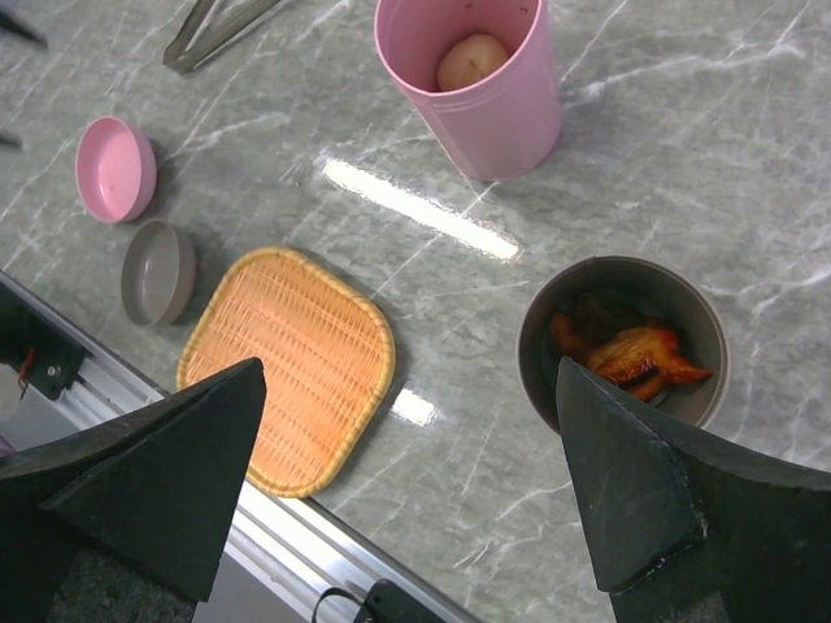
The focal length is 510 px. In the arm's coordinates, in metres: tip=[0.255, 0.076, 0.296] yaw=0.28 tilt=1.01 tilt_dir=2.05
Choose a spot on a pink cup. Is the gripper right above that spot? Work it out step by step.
Pink cup: at (495, 126)
Where the gripper would land: (530, 366)
Error right in the image ~ -0.007 m
Error up in the image ~ 0.160 m
Image right, in the arm's axes = (cos(yaw), sin(yaw)) = (cos(0.28), sin(0.28)) = (0.961, 0.276)
Image up, in the arm's axes = (-sin(yaw), cos(yaw)) = (-0.276, 0.961)
Move = error right * image right + error up * image up = -0.007 * (0.961, 0.276) + 0.160 * (-0.276, 0.961) = (-0.051, 0.152) m
Target = tip + move = (0.255, 0.076) + (-0.051, 0.152) = (0.204, 0.228) m
Distance to move = sqrt((-0.051)**2 + 0.152**2) = 0.160 m
Lined up (within 0.02 m)? 0.160 >= 0.02, so no
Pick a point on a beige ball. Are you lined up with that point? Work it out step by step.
Beige ball: at (481, 55)
Where the gripper would land: (530, 366)
Error right in the image ~ -0.024 m
Error up in the image ~ 0.237 m
Image right, in the arm's axes = (cos(yaw), sin(yaw)) = (cos(0.28), sin(0.28)) = (0.961, 0.276)
Image up, in the arm's axes = (-sin(yaw), cos(yaw)) = (-0.276, 0.961)
Move = error right * image right + error up * image up = -0.024 * (0.961, 0.276) + 0.237 * (-0.276, 0.961) = (-0.088, 0.221) m
Target = tip + move = (0.255, 0.076) + (-0.088, 0.221) = (0.167, 0.297) m
Distance to move = sqrt((-0.088)**2 + 0.221**2) = 0.238 m
Lined up (within 0.02 m)? 0.238 >= 0.02, so no
